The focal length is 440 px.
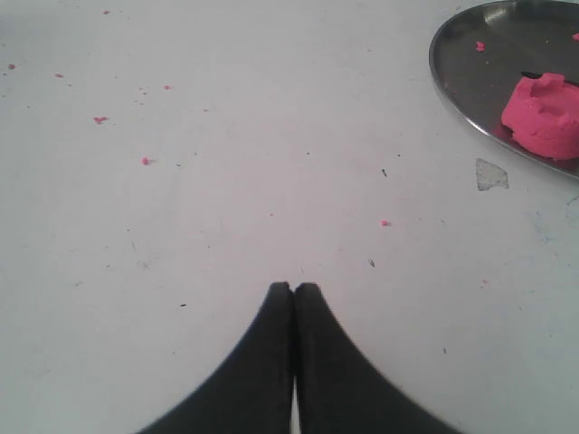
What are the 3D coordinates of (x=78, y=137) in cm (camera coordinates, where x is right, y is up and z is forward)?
(-14.9, 4.2, 32.0)

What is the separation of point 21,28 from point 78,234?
275 mm

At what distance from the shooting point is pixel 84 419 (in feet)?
0.64

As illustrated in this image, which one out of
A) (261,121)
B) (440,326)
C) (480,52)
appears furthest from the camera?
(480,52)

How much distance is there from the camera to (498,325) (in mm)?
232

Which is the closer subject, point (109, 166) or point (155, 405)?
point (155, 405)

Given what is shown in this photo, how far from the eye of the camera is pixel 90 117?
0.34 meters

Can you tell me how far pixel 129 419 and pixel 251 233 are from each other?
11.3cm

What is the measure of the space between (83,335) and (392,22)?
0.39 meters

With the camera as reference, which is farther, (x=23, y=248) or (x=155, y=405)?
(x=23, y=248)

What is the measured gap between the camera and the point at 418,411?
0.06 m

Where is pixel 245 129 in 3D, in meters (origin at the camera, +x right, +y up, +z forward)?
(-0.032, 0.050, 0.333)

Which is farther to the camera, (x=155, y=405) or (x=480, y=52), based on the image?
(x=480, y=52)

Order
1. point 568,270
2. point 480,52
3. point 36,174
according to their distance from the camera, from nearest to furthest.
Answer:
1. point 568,270
2. point 36,174
3. point 480,52

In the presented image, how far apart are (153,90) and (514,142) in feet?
0.91

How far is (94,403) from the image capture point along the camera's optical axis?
0.657 feet

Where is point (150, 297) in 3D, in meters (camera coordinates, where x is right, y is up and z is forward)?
(-0.073, -0.053, 0.236)

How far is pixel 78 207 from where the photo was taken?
10.87 inches

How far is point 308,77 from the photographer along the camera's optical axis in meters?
0.38

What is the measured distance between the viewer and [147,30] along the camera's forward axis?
1.407ft

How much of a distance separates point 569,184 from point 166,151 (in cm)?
27.5

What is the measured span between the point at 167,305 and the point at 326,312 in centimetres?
15.7

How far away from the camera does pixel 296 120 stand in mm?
342
